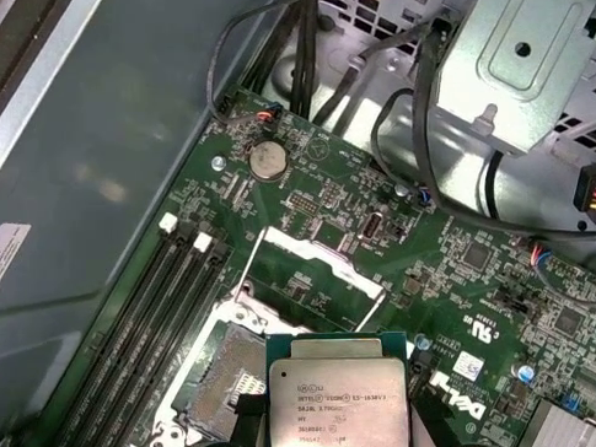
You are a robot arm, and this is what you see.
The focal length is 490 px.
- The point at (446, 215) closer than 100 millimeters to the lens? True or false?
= false
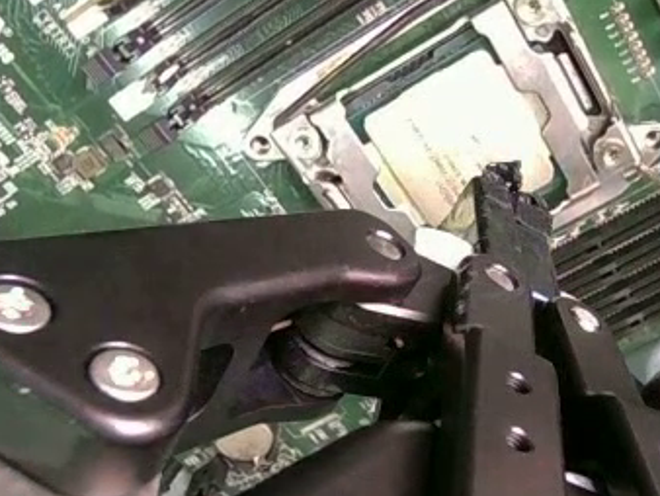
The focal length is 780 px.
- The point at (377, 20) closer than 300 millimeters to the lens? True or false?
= true
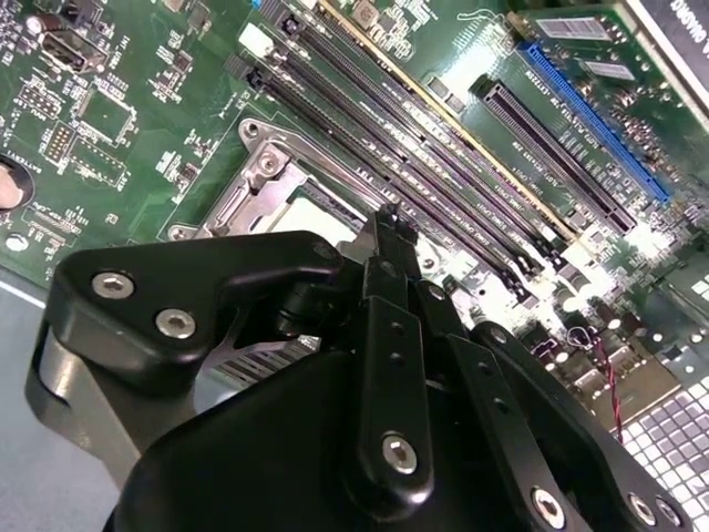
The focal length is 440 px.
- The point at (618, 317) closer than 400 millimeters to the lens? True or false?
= true
